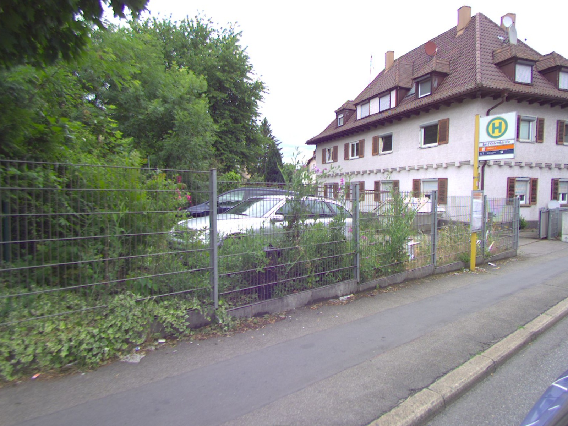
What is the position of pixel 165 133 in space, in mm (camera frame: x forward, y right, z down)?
(11356, -3832, -2479)

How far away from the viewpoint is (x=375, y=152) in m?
23.6

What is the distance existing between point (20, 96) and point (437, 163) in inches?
716

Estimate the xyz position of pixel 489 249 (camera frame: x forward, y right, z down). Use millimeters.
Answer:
(9473, 5491, 931)

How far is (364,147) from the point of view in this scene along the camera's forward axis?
81.7 ft

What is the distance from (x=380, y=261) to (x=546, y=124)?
16706mm

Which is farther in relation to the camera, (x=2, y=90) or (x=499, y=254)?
(x=499, y=254)

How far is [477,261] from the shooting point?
8.23 meters

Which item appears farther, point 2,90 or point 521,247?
point 521,247

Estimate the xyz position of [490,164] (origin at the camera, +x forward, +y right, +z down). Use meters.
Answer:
(16.73, 9.74, -2.20)

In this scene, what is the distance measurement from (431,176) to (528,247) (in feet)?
27.6

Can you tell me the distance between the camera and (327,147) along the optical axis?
3041 centimetres

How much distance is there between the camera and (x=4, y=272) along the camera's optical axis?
377 centimetres

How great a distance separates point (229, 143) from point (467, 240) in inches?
862

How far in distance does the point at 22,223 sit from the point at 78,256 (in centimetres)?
199

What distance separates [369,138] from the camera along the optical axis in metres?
24.5

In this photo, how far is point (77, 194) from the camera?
15.4 feet

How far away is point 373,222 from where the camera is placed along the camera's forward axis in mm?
5695

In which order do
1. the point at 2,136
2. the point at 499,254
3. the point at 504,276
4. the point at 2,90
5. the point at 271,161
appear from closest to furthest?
the point at 2,136 → the point at 2,90 → the point at 504,276 → the point at 499,254 → the point at 271,161

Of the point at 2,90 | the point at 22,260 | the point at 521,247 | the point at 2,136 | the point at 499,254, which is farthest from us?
the point at 521,247

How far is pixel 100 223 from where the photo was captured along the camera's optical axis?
158 inches

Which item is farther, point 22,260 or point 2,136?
point 22,260

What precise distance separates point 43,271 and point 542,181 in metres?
21.3
